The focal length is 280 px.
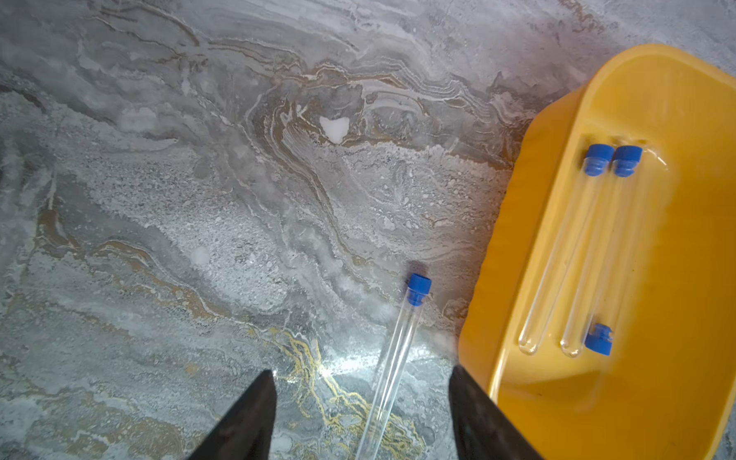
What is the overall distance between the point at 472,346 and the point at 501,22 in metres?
0.223

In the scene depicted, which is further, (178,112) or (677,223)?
(677,223)

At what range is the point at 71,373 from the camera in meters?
0.184

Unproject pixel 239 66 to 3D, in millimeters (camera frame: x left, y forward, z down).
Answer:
(88, 185, -104)

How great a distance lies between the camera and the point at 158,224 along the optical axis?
0.607 feet

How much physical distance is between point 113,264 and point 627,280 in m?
0.390

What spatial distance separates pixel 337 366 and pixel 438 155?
0.546ft

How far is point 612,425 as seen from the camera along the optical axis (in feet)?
0.717

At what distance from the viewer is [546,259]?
0.221m

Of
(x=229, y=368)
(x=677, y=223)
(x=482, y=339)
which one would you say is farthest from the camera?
(x=677, y=223)

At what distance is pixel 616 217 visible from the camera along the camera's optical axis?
22.8cm

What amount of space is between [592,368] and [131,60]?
0.406 meters

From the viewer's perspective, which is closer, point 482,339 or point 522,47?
point 482,339

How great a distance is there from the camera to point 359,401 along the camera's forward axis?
0.215m

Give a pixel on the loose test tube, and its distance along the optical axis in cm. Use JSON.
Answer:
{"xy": [392, 357], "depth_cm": 21.3}

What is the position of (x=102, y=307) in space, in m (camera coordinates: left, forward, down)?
(0.178, 0.184, 0.048)

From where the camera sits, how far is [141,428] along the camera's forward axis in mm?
193

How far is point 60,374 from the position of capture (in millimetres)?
183
